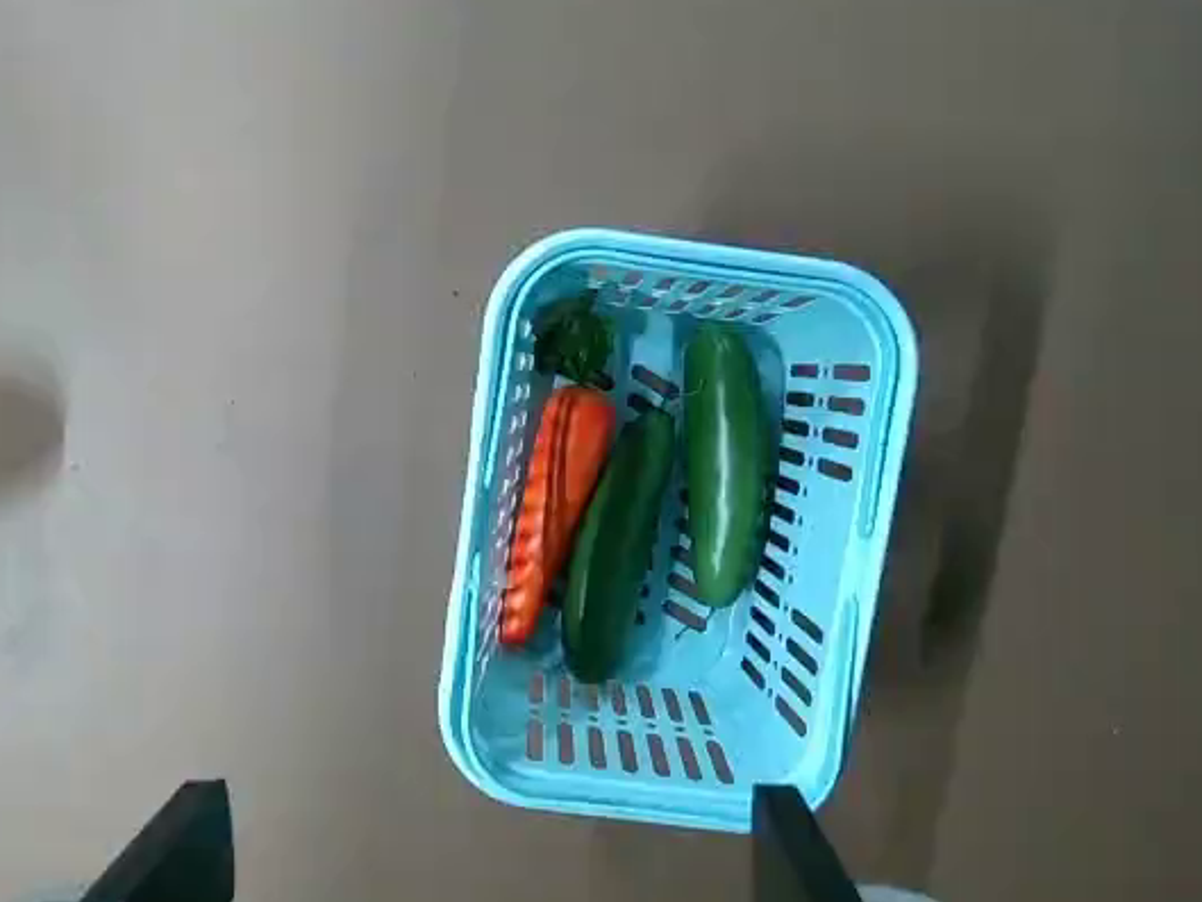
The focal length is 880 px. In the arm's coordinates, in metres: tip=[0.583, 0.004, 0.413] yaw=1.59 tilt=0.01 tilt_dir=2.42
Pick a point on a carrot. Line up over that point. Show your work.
Carrot: pixel (576, 423)
Spot straight below the gripper: (529, 506)
Gap right in the picture ≈ 0.027 m
Gap up in the picture ≈ 0.049 m
Picture right, in the arm's axes = (cos(yaw), sin(yaw)) = (cos(1.59), sin(1.59)) = (-0.019, 1.000)
Picture up, in the arm's axes = (-sin(yaw), cos(yaw)) = (-1.000, -0.019)
Move = gap right * picture right + gap up * picture up = 0.027 * (-0.019, 1.000) + 0.049 * (-1.000, -0.019) = (-0.050, 0.026) m
Goal = tip + move = (0.583, 0.004) + (-0.050, 0.026) = (0.533, 0.030) m
Distance to move = sqrt((-0.050)^2 + 0.026^2) = 0.056 m
Lined up before moving (within 0.02 m)? 0.056 >= 0.02, so no
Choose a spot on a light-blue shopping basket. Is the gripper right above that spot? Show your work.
Light-blue shopping basket: pixel (728, 700)
Spot straight below the gripper: (529, 506)
Gap right in the picture ≈ 0.120 m
Gap up in the picture ≈ -0.119 m
Picture right, in the arm's axes = (cos(yaw), sin(yaw)) = (cos(1.59), sin(1.59)) = (-0.019, 1.000)
Picture up, in the arm's axes = (-sin(yaw), cos(yaw)) = (-1.000, -0.019)
Move = gap right * picture right + gap up * picture up = 0.120 * (-0.019, 1.000) + (-0.119) * (-1.000, -0.019) = (0.117, 0.122) m
Goal = tip + move = (0.583, 0.004) + (0.117, 0.122) = (0.700, 0.126) m
Distance to move = sqrt(0.117^2 + 0.122^2) = 0.169 m
Lined up (within 0.02 m)? 0.169 >= 0.02, so no
